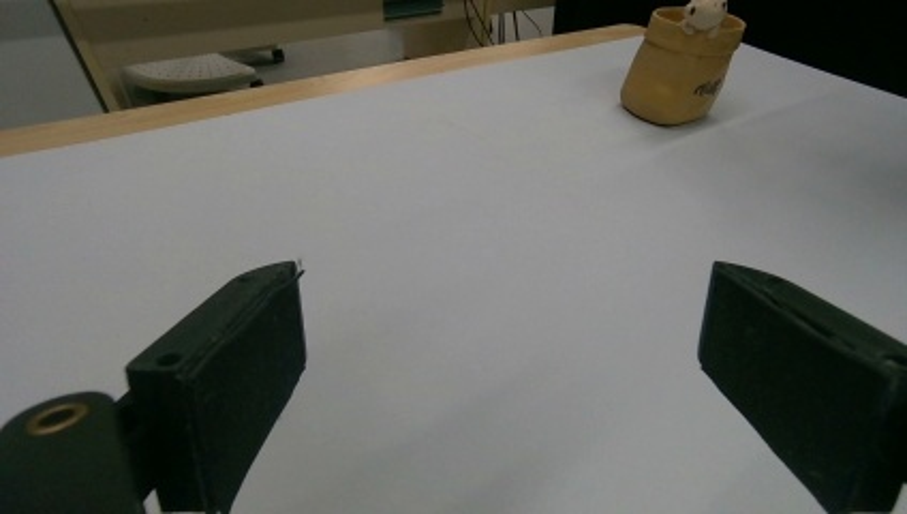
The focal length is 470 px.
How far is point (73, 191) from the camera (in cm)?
29.1
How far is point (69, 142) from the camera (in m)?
0.369
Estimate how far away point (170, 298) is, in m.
0.230
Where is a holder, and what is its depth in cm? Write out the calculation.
Location: (683, 65)
Opposite edges: (640, 48), (723, 81)
Size in the image = √((723 - 640)² + (81 - 48)²) = 89 px
Real size ≈ 7.4 cm
Depth = focal length · real size / size in the image = 470 · 7.4 / 89 = 39.1 cm
